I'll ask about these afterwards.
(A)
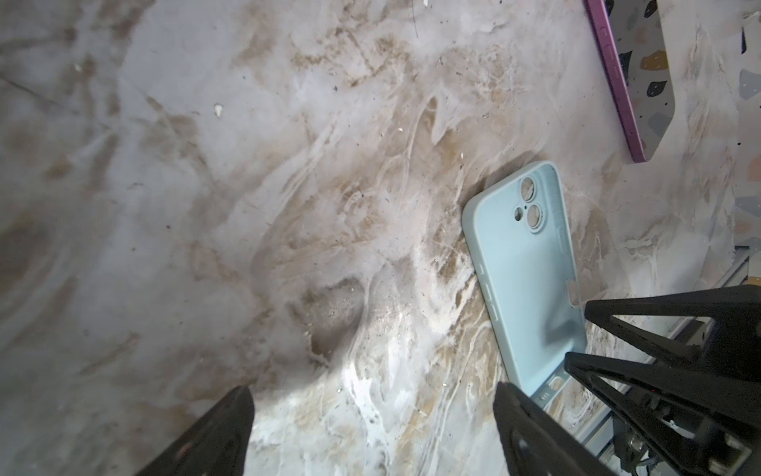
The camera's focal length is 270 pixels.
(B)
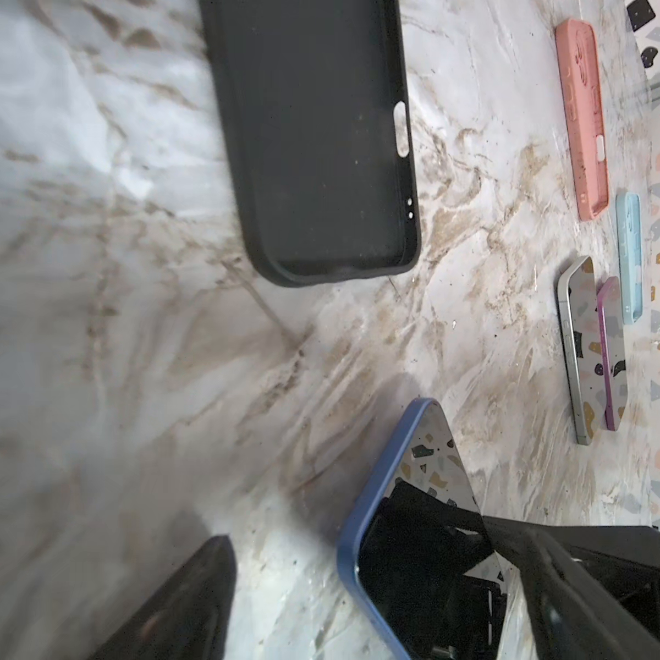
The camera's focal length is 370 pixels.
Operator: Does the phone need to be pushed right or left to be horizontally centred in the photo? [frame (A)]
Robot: left
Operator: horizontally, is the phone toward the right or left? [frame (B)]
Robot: right
